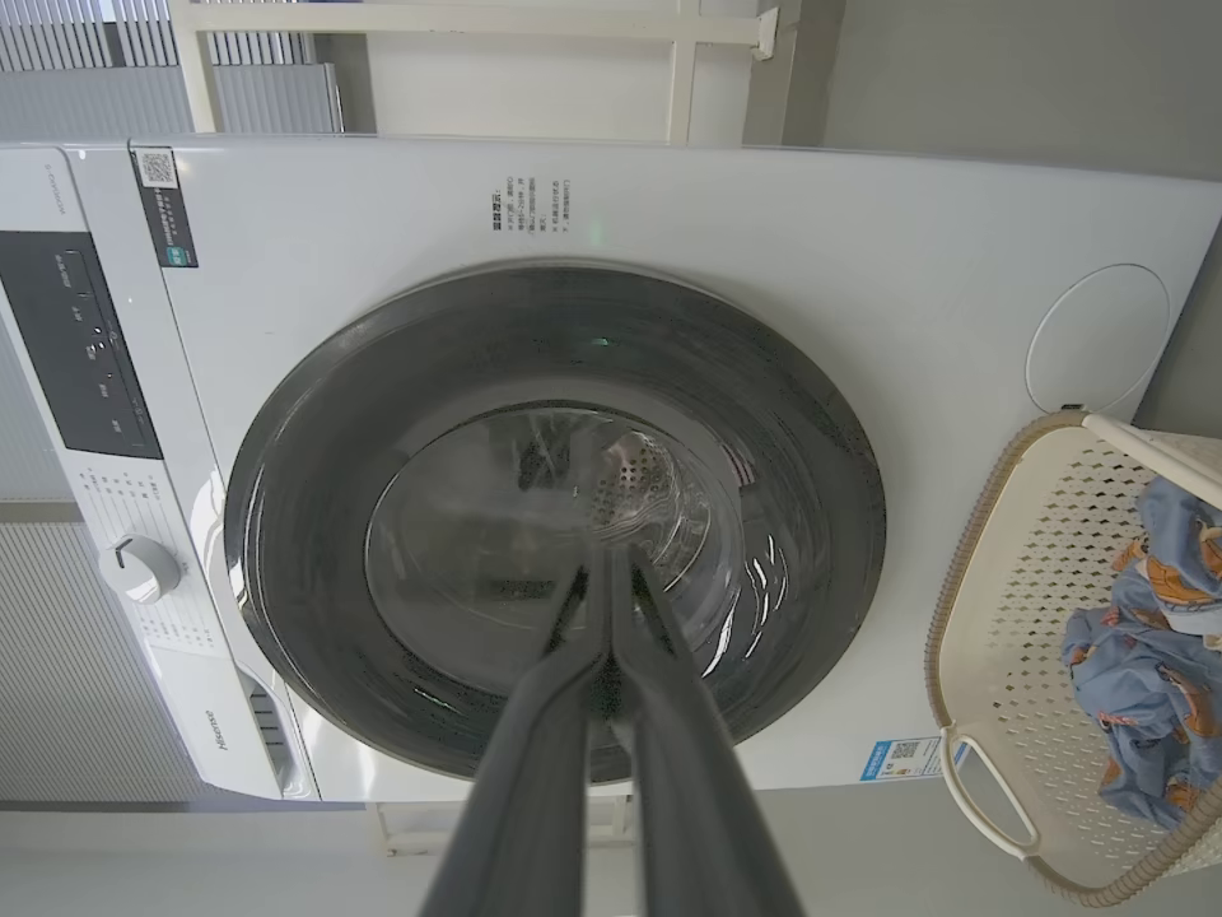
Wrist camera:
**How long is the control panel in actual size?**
14.6 cm

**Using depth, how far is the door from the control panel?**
17.6 cm

